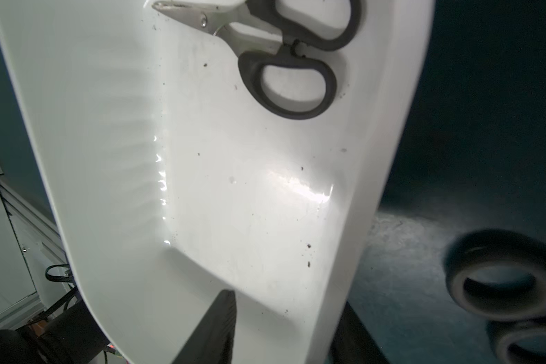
my fingertips and the small black-handled scissors near (278, 41): how far apart? Give it in m. Round it. Tell me briefly. That's about 0.11 m.
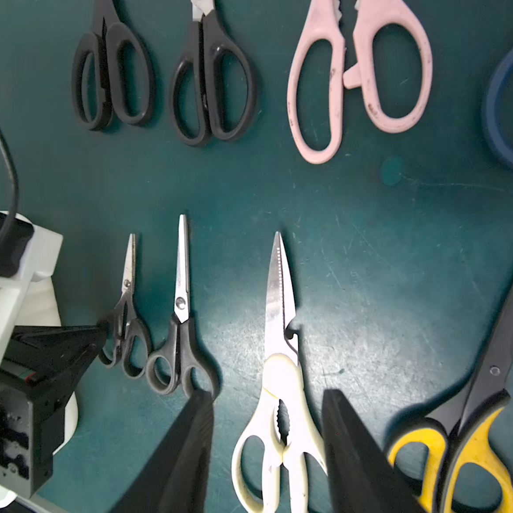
my fingertips and the small black scissors near (126, 338): how far apart? Give it in m. Round it. Tell me briefly. That's about 0.20 m.
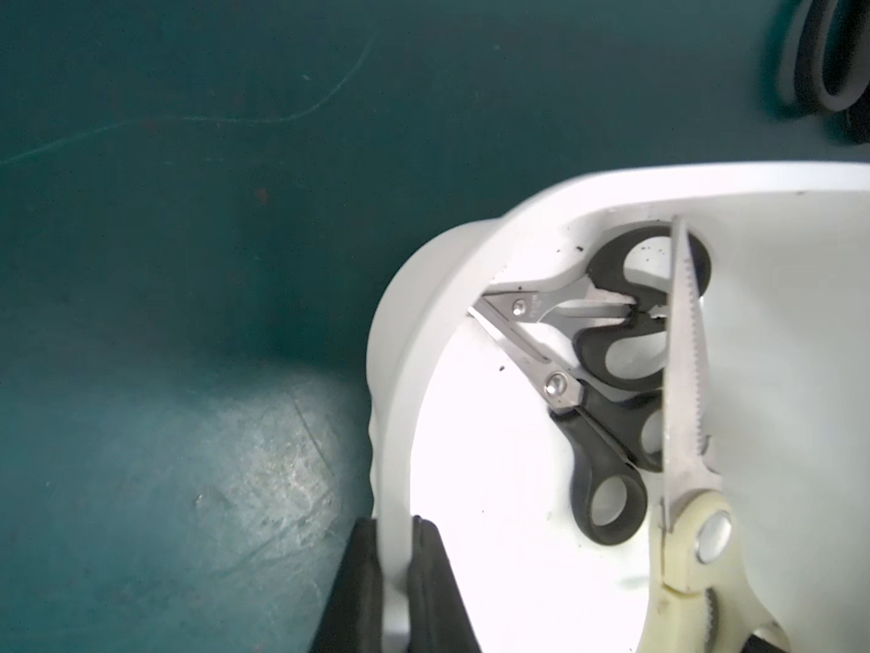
my fingertips and the storage box near (869, 349): how far apart? Give it in m. Round it. Tell me briefly. That's about 0.14 m.
